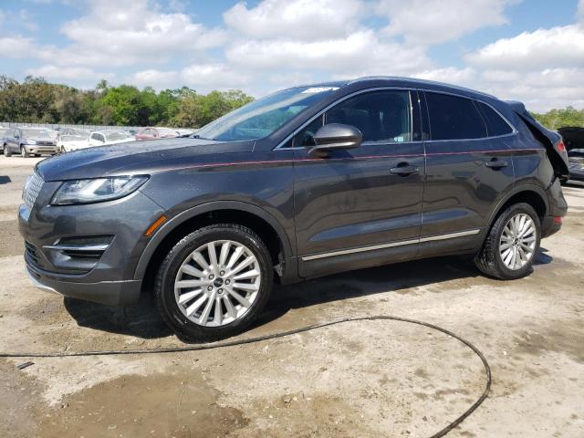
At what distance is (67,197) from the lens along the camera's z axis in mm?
3078

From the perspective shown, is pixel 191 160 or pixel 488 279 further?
pixel 488 279

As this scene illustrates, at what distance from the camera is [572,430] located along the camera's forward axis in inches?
98.6

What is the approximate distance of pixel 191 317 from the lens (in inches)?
131

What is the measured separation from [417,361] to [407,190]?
1.42 metres

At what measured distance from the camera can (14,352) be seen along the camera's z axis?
128 inches

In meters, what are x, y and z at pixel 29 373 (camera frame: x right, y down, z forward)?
(-1.58, 0.93, 3.00)

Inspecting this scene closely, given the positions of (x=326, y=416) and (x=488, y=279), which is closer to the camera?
(x=326, y=416)

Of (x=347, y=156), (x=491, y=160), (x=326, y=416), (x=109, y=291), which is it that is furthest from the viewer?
(x=491, y=160)

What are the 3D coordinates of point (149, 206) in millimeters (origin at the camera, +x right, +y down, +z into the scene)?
(-880, -76, 3072)

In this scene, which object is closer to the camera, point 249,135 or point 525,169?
point 249,135

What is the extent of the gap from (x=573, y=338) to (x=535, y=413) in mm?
1228

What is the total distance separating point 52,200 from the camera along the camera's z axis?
3098mm

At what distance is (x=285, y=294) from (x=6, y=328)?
218 cm

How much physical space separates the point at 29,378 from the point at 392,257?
2712mm

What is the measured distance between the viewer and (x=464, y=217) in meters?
4.39

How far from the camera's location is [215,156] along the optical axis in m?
3.31

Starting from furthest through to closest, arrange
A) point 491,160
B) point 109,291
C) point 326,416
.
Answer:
1. point 491,160
2. point 109,291
3. point 326,416

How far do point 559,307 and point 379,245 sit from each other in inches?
67.7

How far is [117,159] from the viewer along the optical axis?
318cm

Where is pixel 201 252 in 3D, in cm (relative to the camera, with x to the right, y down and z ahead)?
(-60, 22, 331)

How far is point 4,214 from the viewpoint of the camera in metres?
8.02

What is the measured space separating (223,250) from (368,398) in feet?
4.32
